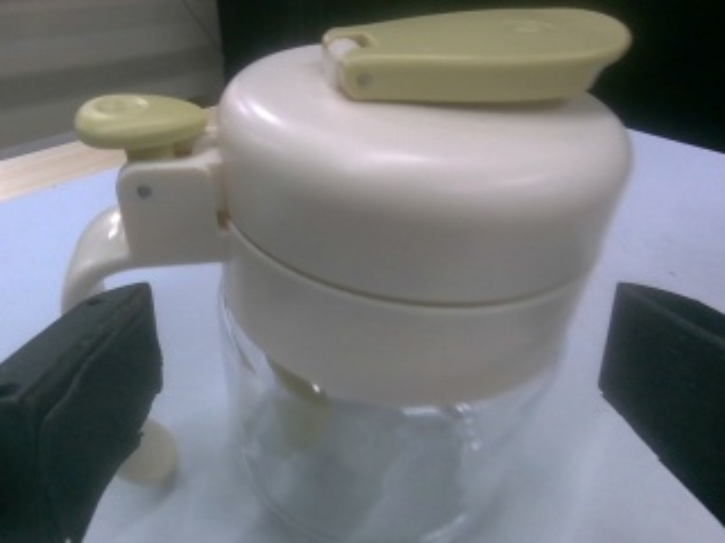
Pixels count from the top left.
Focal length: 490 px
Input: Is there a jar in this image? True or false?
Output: true
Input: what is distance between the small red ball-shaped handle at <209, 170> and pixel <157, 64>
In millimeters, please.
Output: not found
